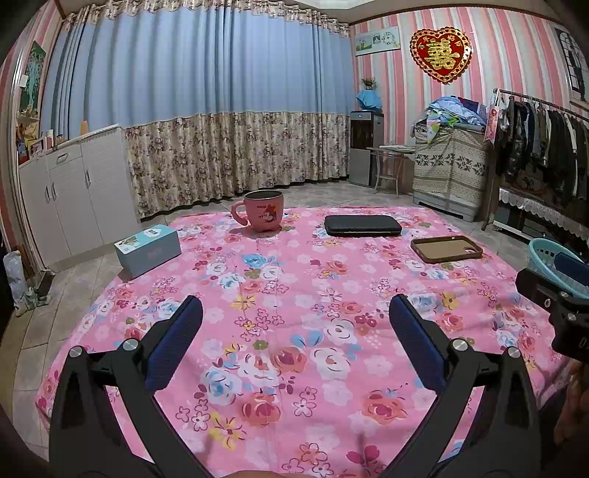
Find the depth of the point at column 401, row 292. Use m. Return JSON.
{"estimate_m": 0.27}

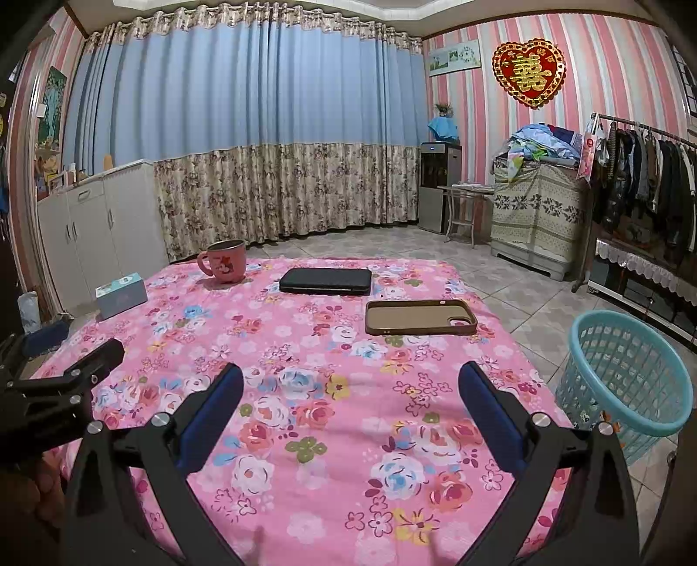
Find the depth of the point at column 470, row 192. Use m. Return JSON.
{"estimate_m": 2.17}

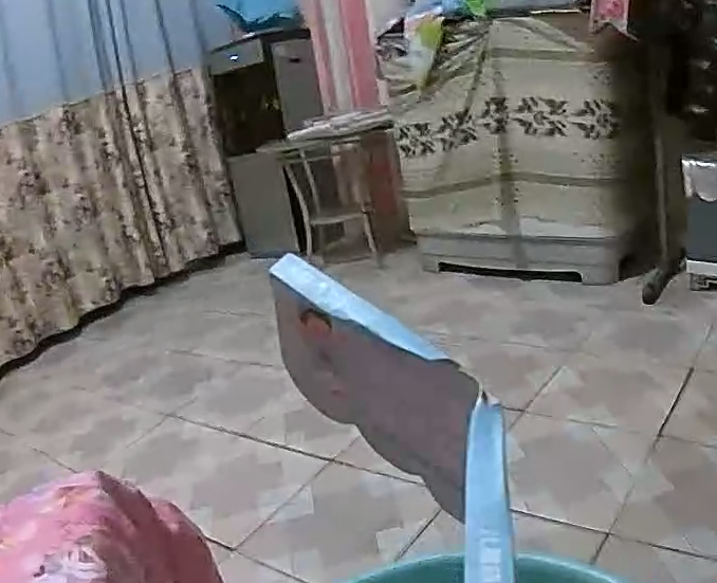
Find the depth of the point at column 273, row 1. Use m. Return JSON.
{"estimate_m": 2.74}

